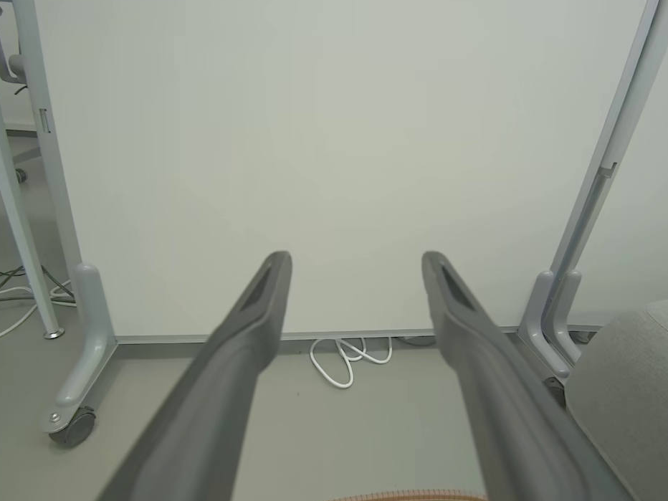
Question: please estimate depth for the spot at pixel (x=51, y=367)
No need to be exact. Don't use digits.
Answer: Seven hundred eighty-three millimetres

Question: What's the z-distance of the spot at pixel (x=311, y=466) from the camera? No need to be exact. Don't use digits.
Answer: Six hundred sixteen millimetres

Question: Estimate how far from the lens the spot at pixel (x=500, y=269) is. No need to be exact. Don't use digits.
Answer: Seven hundred sixty-six millimetres

Question: which one closer to camera, the spot at pixel (x=133, y=312) or the spot at pixel (x=191, y=37)?
Answer: The spot at pixel (x=191, y=37)

Question: camera to the spot at pixel (x=456, y=453) distance pls
No need to be exact. Don't use digits.
Answer: Six hundred forty-one millimetres

Question: How far away does the spot at pixel (x=413, y=219) sit from the point where this was shot? No need to be exact. Don't use digits.
Answer: Six hundred ninety millimetres

Question: distance from the spot at pixel (x=413, y=219) to the spot at pixel (x=191, y=37)? No need to be exact. Don't use digits.
Answer: Four hundred eighty-two millimetres

